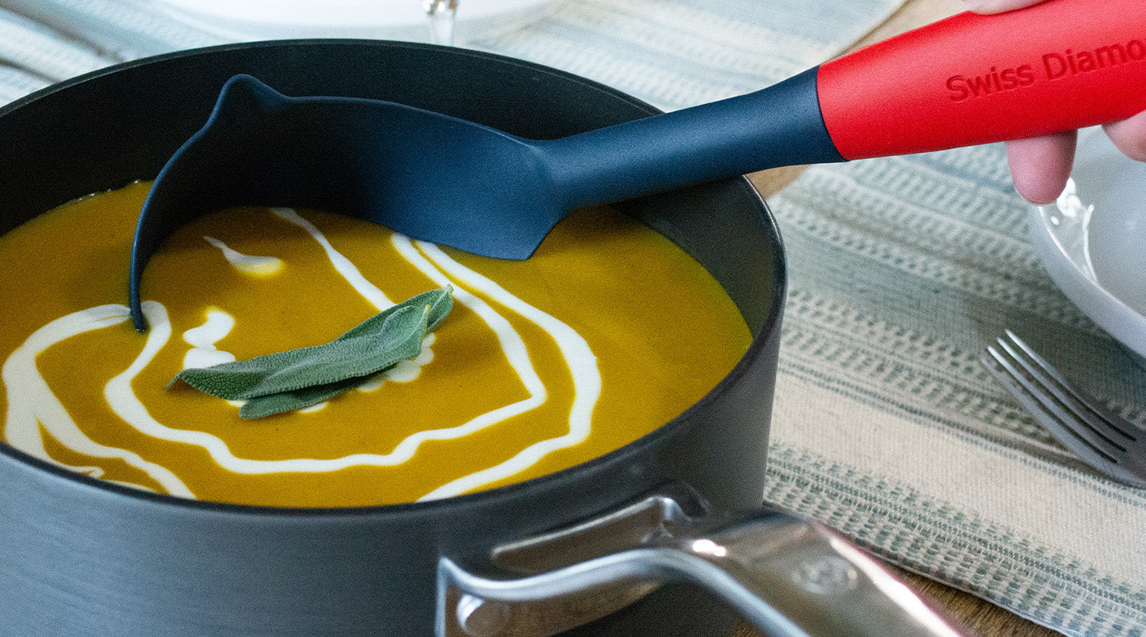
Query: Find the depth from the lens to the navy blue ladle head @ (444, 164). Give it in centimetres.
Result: 42.2 centimetres.
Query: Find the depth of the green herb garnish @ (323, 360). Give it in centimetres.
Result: 37.5 centimetres.
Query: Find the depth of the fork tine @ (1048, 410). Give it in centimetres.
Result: 42.3 centimetres.
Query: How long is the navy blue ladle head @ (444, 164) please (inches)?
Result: 6.7 inches.
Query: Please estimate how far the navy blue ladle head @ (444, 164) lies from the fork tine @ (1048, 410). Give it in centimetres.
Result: 16.4 centimetres.
